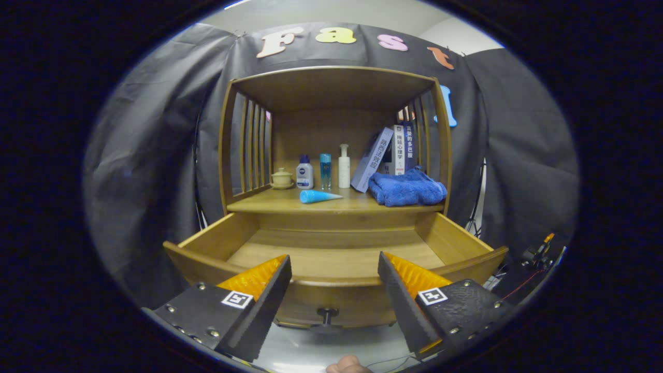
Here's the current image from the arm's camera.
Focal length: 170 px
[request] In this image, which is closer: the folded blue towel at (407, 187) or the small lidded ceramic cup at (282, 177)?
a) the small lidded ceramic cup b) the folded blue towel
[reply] b
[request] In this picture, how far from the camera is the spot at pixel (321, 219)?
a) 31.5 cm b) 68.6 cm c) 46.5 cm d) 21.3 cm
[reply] c
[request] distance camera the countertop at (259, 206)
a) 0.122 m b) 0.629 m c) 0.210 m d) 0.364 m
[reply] d
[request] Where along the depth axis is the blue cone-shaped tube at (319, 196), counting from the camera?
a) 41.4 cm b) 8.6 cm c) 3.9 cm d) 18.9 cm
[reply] a
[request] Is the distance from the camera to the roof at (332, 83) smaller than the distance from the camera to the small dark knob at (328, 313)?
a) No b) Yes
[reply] a
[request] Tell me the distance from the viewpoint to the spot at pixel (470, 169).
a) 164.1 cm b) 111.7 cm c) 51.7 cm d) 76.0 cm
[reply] d
